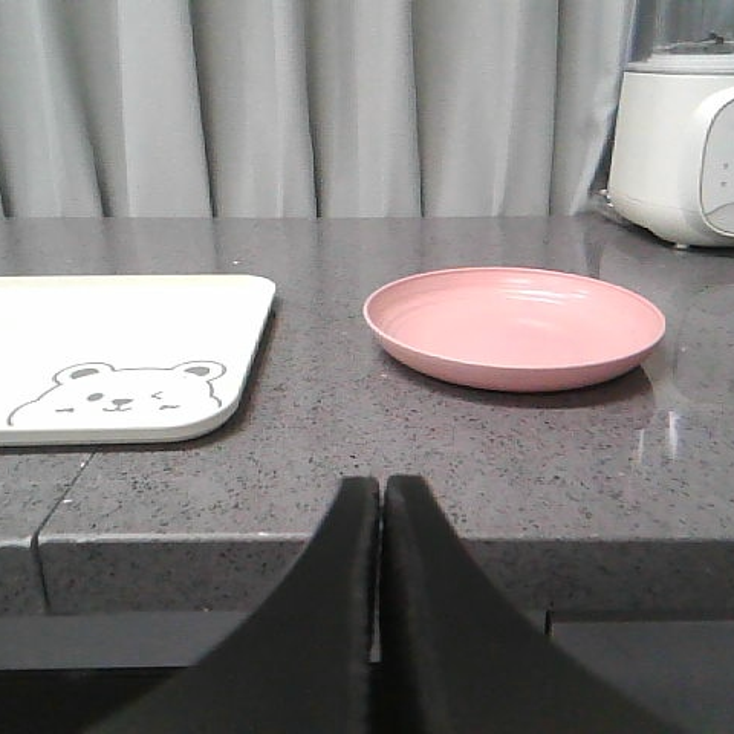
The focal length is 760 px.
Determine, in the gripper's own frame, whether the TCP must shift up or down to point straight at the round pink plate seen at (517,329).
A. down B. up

A.

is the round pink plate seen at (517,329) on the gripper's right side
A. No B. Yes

B.

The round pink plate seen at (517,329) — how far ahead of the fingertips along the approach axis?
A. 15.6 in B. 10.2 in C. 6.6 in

A.

